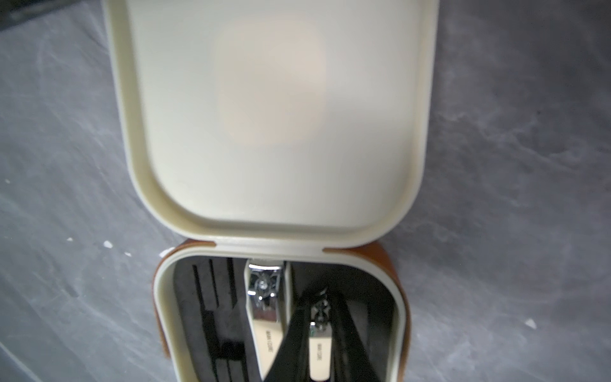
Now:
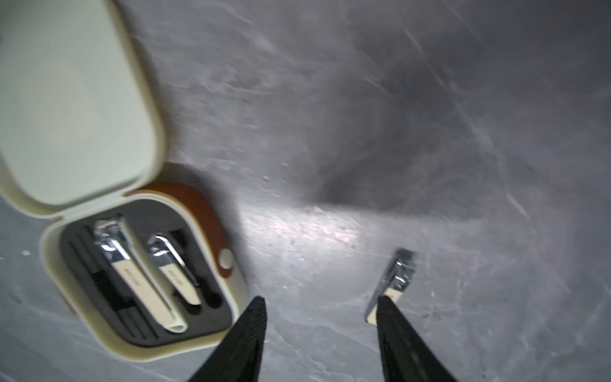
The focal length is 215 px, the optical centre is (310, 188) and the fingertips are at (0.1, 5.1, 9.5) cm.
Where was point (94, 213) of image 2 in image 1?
[264, 256]
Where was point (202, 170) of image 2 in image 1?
[408, 230]
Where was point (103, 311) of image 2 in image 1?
[194, 352]
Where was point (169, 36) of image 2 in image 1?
[470, 42]
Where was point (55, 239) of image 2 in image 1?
[180, 261]
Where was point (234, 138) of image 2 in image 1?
[477, 208]
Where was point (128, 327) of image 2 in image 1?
[219, 379]
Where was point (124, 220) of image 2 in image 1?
[288, 269]
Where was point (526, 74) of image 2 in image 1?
out of view
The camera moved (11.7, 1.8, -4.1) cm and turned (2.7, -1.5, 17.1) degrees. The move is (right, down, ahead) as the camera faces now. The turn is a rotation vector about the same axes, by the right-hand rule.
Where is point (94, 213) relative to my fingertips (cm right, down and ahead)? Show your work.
In image 1: (264, 256)
Lens distortion: small
With the camera's turn undone = (264, 256) rotated by (-2.7, 1.5, -17.1) degrees = (293, 277)
Parallax in x = 293 - 94 = 199 px
Pixels from centre = 293 - 310 = -17 px
Depth = (focal length * move right - pixels from centre * move ahead) / parallax = (215 * 11.7 - (-17) * (-4.1)) / 199 = (2515.5 - 69.7) / 199 = 2445.8 / 199 = 12.3 cm
Right of the camera = (x - centre x) * depth / focal length = (94 - 310) * 12.3 / 215 = -12.4 cm
Down from the camera = (y - centre y) * depth / focal length = (213 - 188) * 12.3 / 215 = 1.4 cm
Offset = (right, down, depth) - fingertips = (-12.4, 1.4, 12.3) - (0.1, 5.1, 9.5) = (-12.5, -3.7, 2.8) cm
Between the fingers? no
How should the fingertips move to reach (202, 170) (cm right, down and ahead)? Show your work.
In image 1: (408, 230)
Lens distortion: small
With the camera's turn undone = (408, 230) rotated by (-2.7, 1.5, -17.1) degrees = (425, 209)
Parallax in x = 425 - 202 = 223 px
Pixels from centre = 425 - 310 = 115 px
Depth = (focal length * move right - pixels from centre * move ahead) / parallax = (215 * 11.7 - 115 * (-4.1)) / 223 = (2515.5 - (-471.5)) / 223 = 2987 / 223 = 13.4 cm
Right of the camera = (x - centre x) * depth / focal length = (202 - 310) * 13.4 / 215 = -6.7 cm
Down from the camera = (y - centre y) * depth / focal length = (170 - 188) * 13.4 / 215 = -1.1 cm
Offset = (right, down, depth) - fingertips = (-6.7, -1.1, 13.4) - (0.1, 5.1, 9.5) = (-6.8, -6.2, 3.9) cm
Between the fingers? no
